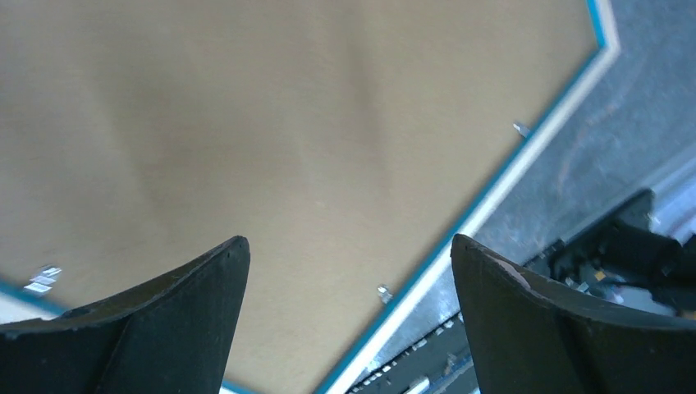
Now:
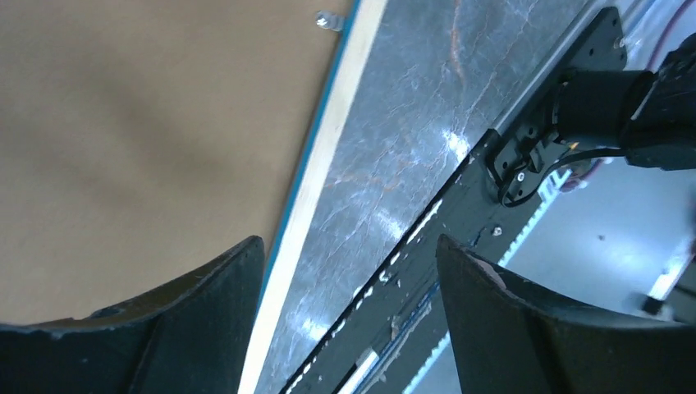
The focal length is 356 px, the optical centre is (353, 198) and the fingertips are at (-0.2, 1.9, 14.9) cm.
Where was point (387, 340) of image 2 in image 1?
[441, 374]
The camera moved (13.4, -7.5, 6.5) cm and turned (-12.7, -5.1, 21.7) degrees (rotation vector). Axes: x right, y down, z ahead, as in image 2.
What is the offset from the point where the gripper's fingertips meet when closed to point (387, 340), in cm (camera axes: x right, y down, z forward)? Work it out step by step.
Same point in image 1: (441, 374)
Lens distortion: small
With the camera's turn undone = (441, 374) rotated by (12.7, 5.1, -21.7) degrees = (511, 242)
Disparity in x = 511 − 387 = 124 px
Pixels from centre = 511 − 353 = 158 px
Depth = (focal length × move right − pixels from centre × move ahead) ÷ disparity = (356 × 13.4 − 158 × 6.5) ÷ 124 = (4770.4 − 1027) ÷ 124 = 3743.4 ÷ 124 = 30.2 cm
Right of the camera = (x − centre x) × depth ÷ focal length = (387 − 353) × 30.2 ÷ 356 = 2.9 cm
Down from the camera = (y − centre y) × depth ÷ focal length = (340 − 198) × 30.2 ÷ 356 = 12.0 cm
From the fingertips = (right, down, depth) − fingertips = (2.9, 12.0, 30.2) − (-0.2, 1.9, 14.9) = (3.1, 10.1, 15.3) cm
If I closed now, would that point be between the fingertips? no
